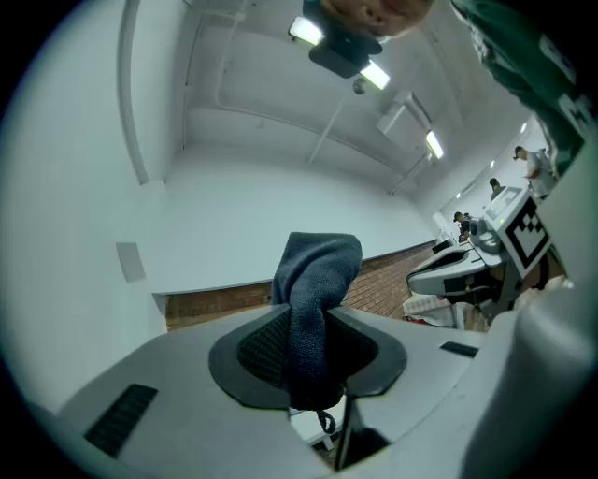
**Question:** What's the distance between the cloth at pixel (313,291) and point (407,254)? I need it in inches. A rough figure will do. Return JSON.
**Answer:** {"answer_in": 101}

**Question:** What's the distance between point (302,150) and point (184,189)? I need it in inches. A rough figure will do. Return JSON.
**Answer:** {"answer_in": 58}

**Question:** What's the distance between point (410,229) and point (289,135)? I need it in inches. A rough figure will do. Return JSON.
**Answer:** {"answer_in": 99}

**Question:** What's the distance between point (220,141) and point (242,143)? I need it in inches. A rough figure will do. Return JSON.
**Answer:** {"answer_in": 10}

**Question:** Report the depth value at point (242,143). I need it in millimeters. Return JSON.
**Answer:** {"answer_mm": 1395}

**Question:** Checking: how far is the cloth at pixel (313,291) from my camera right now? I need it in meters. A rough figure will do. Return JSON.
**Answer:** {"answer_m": 0.10}

